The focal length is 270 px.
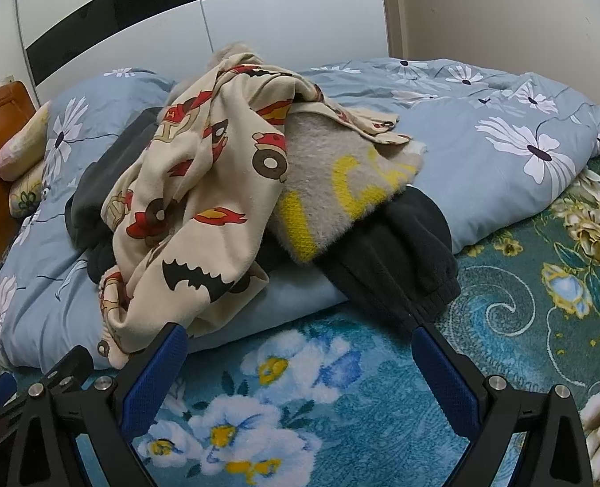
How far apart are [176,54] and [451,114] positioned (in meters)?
1.34

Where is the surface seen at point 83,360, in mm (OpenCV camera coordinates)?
(-114, 61, 99)

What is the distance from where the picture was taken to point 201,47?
1073 millimetres

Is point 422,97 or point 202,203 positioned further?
point 422,97

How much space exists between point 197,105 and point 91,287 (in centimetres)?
23.5

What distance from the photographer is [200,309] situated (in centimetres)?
15.3

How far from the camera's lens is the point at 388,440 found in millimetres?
152

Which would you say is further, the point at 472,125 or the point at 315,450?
the point at 472,125

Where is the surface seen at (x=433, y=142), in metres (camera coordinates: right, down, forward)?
(0.204, -0.156, 0.361)

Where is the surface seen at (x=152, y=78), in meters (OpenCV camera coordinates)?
(-0.502, -0.568, 0.703)

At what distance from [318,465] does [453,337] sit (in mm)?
152

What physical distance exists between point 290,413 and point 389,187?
210mm

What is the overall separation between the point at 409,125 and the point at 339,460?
18.85 inches

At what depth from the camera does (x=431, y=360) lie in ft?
0.29

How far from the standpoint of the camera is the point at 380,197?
226 millimetres

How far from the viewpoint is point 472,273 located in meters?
0.24

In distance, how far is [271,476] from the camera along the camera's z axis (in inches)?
5.70

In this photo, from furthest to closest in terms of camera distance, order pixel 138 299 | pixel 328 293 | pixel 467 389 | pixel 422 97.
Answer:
pixel 422 97 > pixel 328 293 > pixel 138 299 > pixel 467 389

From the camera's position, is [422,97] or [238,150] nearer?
[238,150]

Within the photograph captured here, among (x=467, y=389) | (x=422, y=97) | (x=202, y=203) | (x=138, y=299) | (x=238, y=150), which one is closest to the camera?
(x=467, y=389)

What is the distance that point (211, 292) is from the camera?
15.4 cm

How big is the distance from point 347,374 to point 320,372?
0.072ft

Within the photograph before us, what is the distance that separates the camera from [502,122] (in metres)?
0.37
